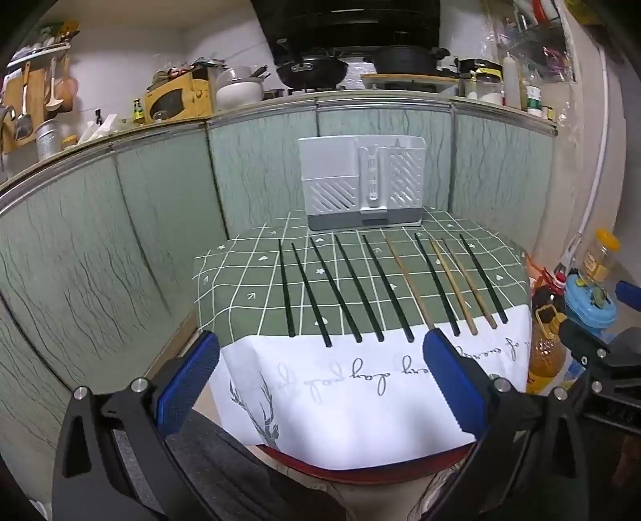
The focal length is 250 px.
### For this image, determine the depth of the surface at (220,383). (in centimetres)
29.7 centimetres

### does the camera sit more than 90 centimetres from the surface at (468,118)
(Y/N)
N

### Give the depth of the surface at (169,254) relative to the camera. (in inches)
28.2 inches

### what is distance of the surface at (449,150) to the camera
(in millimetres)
659 millimetres

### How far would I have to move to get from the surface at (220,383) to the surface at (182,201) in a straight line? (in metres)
0.693 metres

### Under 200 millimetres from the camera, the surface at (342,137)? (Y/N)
N

